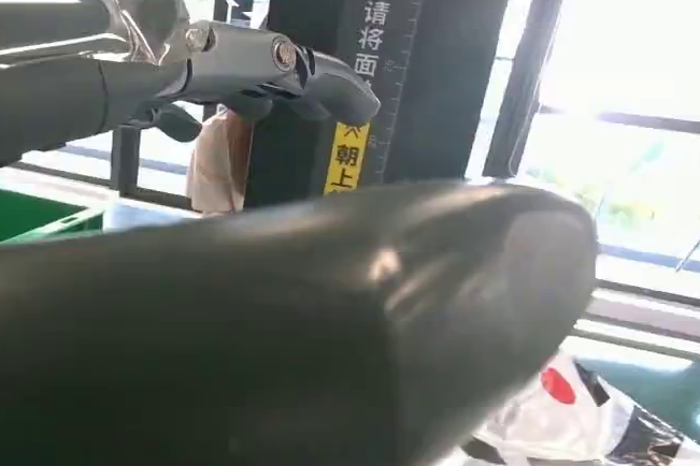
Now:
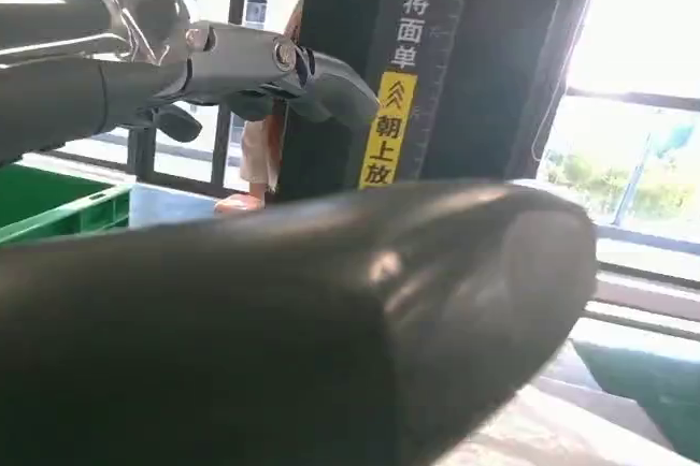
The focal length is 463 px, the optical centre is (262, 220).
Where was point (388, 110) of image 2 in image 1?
[347, 139]
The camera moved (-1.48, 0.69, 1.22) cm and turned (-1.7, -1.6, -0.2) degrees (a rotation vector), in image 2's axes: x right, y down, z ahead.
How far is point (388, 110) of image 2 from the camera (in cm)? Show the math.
In image 1: (347, 139)
Lens distortion: small
With the camera's turn undone = (347, 139) rotated by (1.7, 1.6, 0.2) degrees = (361, 125)
Parallax in x = 361 − 388 = -27 px
Pixels from centre = 361 − 262 = 99 px
Depth = (focal length × move right − pixels from centre × move ahead) ÷ parallax = (463 × (-1.48) − 99 × 1.22) ÷ (-27) = (-685.24 − 120.78) ÷ (-27) = -806.02 ÷ (-27) = 29.9 cm
